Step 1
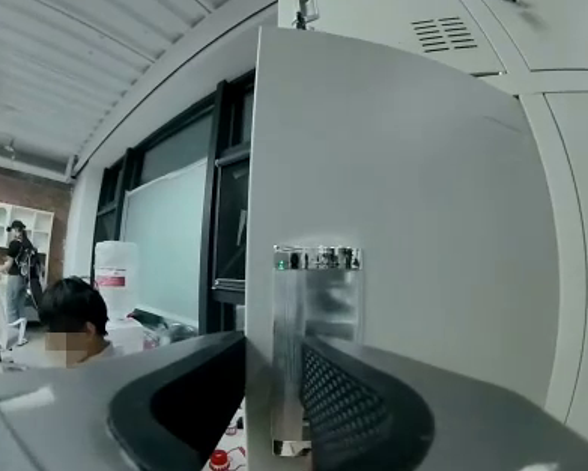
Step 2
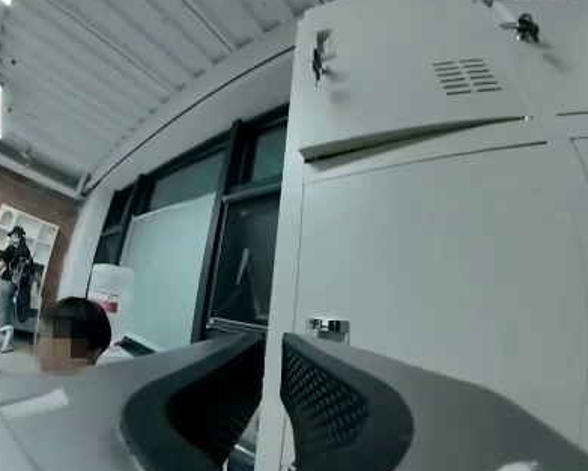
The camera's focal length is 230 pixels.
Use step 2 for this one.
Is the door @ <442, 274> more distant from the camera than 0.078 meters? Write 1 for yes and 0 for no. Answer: 1
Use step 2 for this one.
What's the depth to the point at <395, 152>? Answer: 0.217 meters or so.
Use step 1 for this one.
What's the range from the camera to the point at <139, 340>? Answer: I'd say 1.104 meters.
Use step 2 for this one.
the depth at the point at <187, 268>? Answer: It's about 1.544 meters away.
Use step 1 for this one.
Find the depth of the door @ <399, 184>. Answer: Maybe 0.115 meters.
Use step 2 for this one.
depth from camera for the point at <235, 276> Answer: 1.381 meters, roughly.
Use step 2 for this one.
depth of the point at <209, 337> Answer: Close to 1.153 meters.
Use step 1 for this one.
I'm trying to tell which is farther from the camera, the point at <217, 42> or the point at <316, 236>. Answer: The point at <217, 42>, by depth.
